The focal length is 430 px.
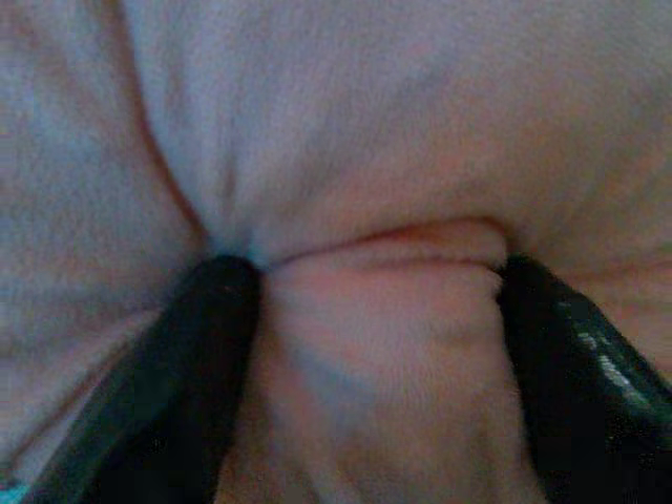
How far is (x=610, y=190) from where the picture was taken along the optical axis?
0.08 meters

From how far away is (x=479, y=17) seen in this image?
61mm

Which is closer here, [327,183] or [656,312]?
[327,183]

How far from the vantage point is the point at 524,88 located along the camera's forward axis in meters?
0.06

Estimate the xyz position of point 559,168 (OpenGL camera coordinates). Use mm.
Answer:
(39, 14, -73)

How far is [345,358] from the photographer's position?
7.5 centimetres

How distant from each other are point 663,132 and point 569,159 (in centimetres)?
1.8

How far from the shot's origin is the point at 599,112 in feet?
0.23

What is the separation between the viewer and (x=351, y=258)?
0.08 meters

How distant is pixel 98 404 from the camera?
0.06 meters

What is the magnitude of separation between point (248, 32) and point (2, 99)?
0.124ft

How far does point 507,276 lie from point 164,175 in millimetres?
69

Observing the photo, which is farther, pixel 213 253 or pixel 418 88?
pixel 213 253

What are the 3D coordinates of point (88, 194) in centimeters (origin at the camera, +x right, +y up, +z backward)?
(-4.1, 0.9, -7.1)

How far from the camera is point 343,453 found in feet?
0.25

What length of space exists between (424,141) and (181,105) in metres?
0.04

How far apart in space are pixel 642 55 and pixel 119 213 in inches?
3.51

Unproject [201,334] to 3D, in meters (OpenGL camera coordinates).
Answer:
(-0.022, -0.014, -0.069)

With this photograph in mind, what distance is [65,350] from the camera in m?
0.08

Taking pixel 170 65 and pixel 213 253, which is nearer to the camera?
pixel 170 65

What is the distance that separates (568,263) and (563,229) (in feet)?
0.04
